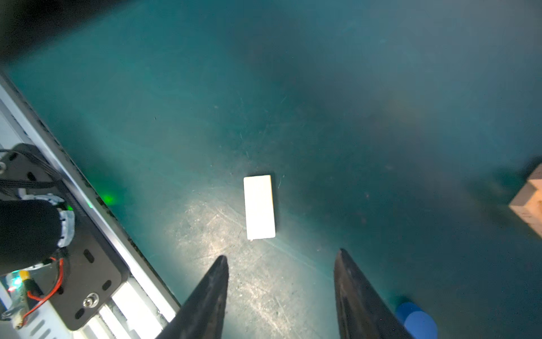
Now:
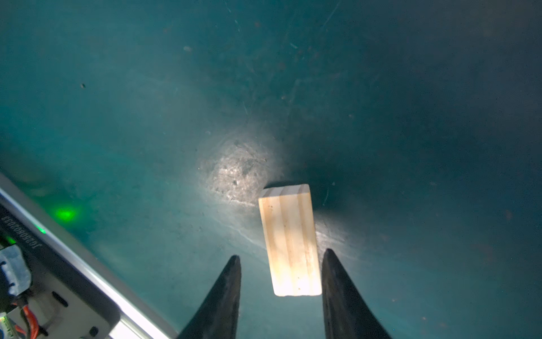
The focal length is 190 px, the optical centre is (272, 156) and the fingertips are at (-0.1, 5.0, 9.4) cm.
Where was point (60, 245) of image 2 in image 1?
[99, 217]
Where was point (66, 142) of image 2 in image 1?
[128, 150]
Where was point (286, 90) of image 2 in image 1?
[262, 129]
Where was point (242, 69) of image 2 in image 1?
[241, 118]
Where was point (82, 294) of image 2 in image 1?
[107, 252]
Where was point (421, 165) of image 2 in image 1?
[325, 167]
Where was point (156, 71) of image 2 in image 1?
[196, 115]
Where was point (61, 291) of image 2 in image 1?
[92, 249]
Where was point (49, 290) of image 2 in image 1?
[82, 248]
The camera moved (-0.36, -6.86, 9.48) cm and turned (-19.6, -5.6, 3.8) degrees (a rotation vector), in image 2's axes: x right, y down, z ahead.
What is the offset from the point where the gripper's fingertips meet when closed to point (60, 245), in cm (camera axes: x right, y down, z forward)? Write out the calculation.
In image 1: (99, 217)
Lens distortion: small
Corrected for the turn = (99, 217) rotated by (19.6, 5.6, -3.8) degrees = (140, 157)
Parallax in y = 157 − 245 = -88 px
Pixels from centre = 157 − 156 = 1 px
Depth = (focal length × move down − pixels from centre × move ahead) ÷ parallax = (190 × (-6.86) − 1 × 9.48) ÷ (-88) = (-1303.4 − 9.48) ÷ (-88) = -1312.88 ÷ (-88) = 14.9 cm
Right of the camera ≈ -16.6 cm
Down from the camera ≈ 6.6 cm
From the fingertips = (right, down, depth) − fingertips = (-16.6, 6.6, 14.9) − (-0.1, 5.0, 9.4) = (-16.5, 1.6, 5.5) cm
Between the fingers? no
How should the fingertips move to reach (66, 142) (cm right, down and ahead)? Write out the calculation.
In image 1: (128, 150)
Lens distortion: small
Corrected for the turn = (128, 150) rotated by (19.6, 5.6, -3.8) degrees = (146, 94)
Parallax in x = 146 − 66 = 80 px
Pixels from centre = 146 − 272 = -126 px
Depth = (focal length × move right − pixels from centre × move ahead) ÷ parallax = (190 × (-0.36) − (-126) × 9.48) ÷ 80 = (-68.4 − (-1194.48)) ÷ 80 = 1126.08 ÷ 80 = 14.1 cm
Right of the camera = (x − centre x) × depth ÷ focal length = (66 − 272) × 14.1 ÷ 190 = -15.3 cm
Down from the camera = (y − centre y) × depth ÷ focal length = (142 − 156) × 14.1 ÷ 190 = -1.0 cm
From the fingertips = (right, down, depth) − fingertips = (-15.3, -1.0, 14.1) − (-0.1, 5.0, 9.4) = (-15.2, -6.0, 4.7) cm
Between the fingers? no
